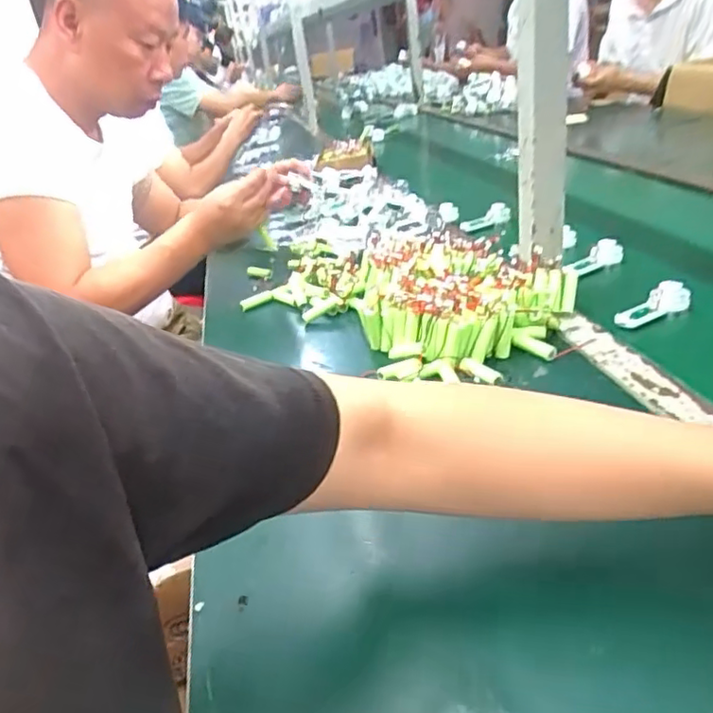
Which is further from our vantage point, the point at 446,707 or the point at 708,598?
the point at 708,598

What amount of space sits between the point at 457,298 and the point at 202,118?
2.189 metres

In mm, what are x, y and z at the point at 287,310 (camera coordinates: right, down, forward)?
(-97, -64, 866)

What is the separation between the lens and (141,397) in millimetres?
243

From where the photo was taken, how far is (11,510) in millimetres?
205

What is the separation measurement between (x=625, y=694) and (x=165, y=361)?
293mm

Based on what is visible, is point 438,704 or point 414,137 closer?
point 438,704

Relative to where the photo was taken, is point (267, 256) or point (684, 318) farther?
point (267, 256)

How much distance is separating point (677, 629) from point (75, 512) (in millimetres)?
333

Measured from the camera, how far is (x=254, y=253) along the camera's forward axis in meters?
1.088

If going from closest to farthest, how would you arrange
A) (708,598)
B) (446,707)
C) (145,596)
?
(145,596) → (446,707) → (708,598)

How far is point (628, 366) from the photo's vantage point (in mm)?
616

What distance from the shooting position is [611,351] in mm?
647

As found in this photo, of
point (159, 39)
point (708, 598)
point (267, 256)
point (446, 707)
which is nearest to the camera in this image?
point (446, 707)

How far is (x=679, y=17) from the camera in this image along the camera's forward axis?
7.081 feet

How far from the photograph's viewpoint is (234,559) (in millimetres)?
447

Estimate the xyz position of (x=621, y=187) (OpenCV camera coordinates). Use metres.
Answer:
(0.523, -0.333, 1.272)

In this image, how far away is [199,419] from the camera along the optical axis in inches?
10.46

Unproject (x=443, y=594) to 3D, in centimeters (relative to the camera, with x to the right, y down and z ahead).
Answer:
(5.8, 15.8, 40.7)

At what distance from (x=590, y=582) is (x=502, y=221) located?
80.5 cm

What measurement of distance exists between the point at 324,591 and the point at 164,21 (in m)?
0.840

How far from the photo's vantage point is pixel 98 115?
0.972 m

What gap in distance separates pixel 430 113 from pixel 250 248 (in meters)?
1.644
